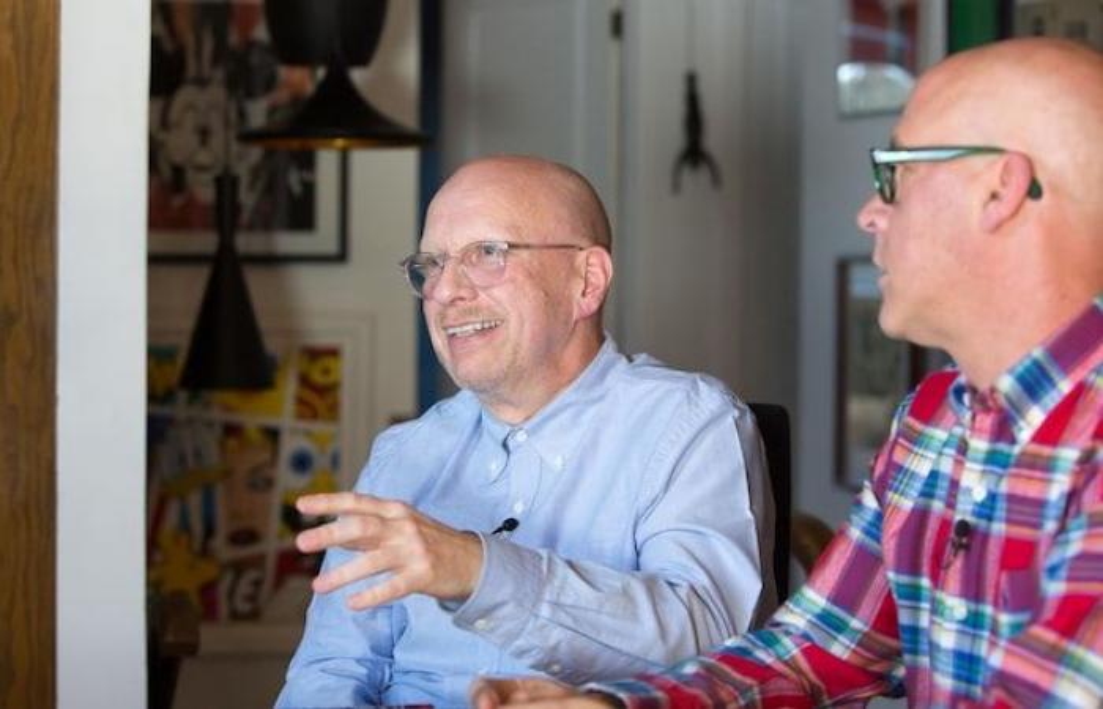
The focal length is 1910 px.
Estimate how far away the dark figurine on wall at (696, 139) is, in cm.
512.1
